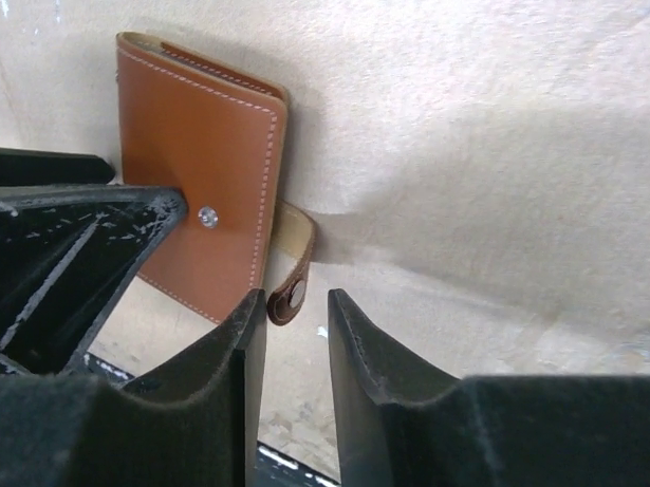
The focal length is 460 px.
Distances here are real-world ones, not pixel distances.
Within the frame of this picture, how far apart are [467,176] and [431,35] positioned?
0.040 metres

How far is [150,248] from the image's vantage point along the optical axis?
16.4 cm

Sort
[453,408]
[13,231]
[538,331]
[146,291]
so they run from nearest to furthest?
[453,408] → [13,231] → [538,331] → [146,291]

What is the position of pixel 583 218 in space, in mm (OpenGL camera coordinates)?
(69, 7, -126)

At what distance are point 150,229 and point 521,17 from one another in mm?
131

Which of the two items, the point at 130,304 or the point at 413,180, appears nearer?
the point at 413,180

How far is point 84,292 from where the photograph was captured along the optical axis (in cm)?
14.8

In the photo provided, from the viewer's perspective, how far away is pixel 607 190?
12.0 centimetres

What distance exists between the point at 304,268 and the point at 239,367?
7.2 cm

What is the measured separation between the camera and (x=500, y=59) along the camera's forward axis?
119mm

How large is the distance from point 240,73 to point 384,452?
13.2 centimetres

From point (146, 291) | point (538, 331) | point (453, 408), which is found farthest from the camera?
point (146, 291)

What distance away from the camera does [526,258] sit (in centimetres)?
13.8

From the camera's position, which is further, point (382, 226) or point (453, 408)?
point (382, 226)

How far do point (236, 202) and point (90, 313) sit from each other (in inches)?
2.44

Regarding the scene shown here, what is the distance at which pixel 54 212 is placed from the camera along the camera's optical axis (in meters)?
0.134

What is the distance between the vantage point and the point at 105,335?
0.301 metres

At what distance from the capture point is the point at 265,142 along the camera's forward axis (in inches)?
5.77

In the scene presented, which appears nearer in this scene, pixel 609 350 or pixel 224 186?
pixel 609 350

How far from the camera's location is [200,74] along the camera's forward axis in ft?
0.482

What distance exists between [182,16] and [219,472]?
150 mm

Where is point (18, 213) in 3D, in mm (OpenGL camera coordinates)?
(-87, 8, -125)

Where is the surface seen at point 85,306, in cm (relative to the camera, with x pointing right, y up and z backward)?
(-8.1, -2.1, -15.0)
